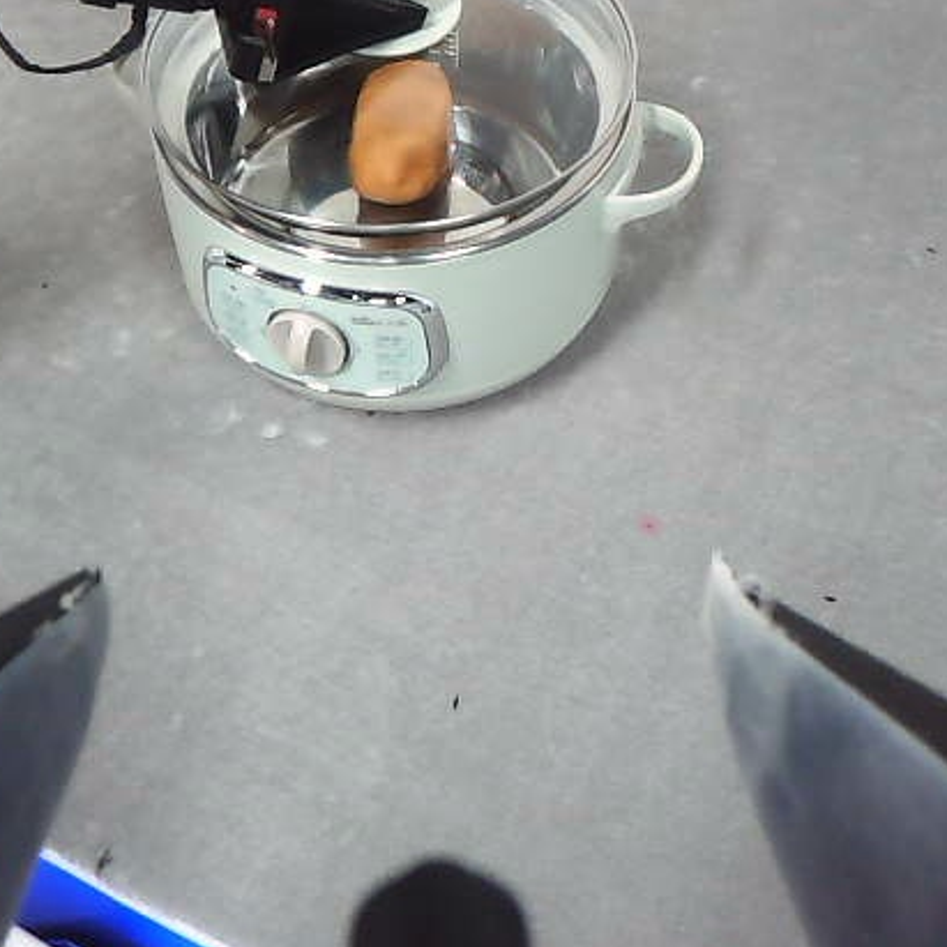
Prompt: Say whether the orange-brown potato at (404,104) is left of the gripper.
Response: yes

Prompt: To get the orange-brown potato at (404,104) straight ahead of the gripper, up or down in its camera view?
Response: up

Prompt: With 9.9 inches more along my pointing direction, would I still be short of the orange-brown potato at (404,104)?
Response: yes

